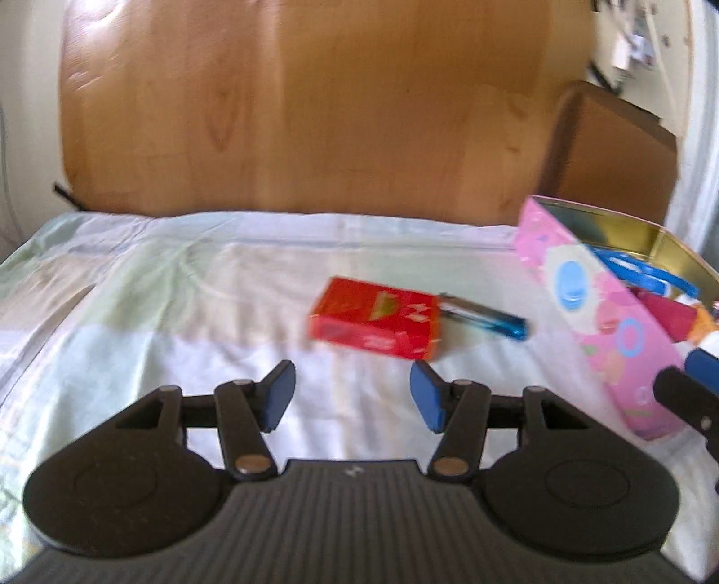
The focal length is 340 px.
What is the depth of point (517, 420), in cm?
8.5
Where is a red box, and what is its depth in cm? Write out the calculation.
Position in the image: (360, 315)
Opposite edges: (315, 307), (438, 330)
Size in pixels = √((438 − 315)² + (330 − 307)²) = 125 px
Physical size ≈ 8.7 cm
Depth = focal length × physical size ÷ size in pixels = 340 × 8.7 ÷ 125 = 23.7 cm
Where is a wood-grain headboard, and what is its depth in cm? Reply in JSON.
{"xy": [405, 108], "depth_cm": 35.5}
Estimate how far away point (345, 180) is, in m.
0.41
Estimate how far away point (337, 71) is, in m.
0.32
